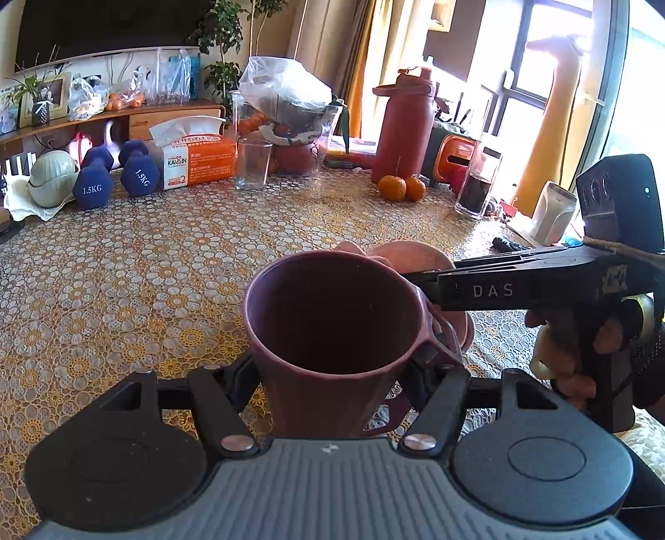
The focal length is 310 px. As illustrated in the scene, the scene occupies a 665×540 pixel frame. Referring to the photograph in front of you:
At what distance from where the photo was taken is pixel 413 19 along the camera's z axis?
4.088 ft

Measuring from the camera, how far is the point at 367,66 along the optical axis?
1333 millimetres

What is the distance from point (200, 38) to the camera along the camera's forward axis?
1146mm

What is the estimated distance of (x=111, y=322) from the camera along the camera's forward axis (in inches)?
8.07

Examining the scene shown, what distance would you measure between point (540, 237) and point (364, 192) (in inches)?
14.80

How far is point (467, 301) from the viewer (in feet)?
0.447

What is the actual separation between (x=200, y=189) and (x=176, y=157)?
6.5 centimetres

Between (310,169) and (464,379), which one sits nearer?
(464,379)

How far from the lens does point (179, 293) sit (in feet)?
0.825

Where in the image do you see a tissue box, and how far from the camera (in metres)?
(195, 160), 0.417 metres

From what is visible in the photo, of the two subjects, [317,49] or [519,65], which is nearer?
[317,49]

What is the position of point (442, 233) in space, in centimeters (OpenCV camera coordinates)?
(18.1, -7.1, 47.2)

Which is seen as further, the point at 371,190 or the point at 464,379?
the point at 371,190

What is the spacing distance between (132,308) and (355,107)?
1556 mm

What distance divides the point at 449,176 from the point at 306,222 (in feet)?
1.451

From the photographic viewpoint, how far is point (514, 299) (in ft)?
0.403

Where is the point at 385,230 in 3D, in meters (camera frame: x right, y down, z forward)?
(0.079, -0.066, 0.431)

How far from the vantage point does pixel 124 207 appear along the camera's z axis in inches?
14.01

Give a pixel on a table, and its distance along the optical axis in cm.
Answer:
(145,270), 26.5 cm
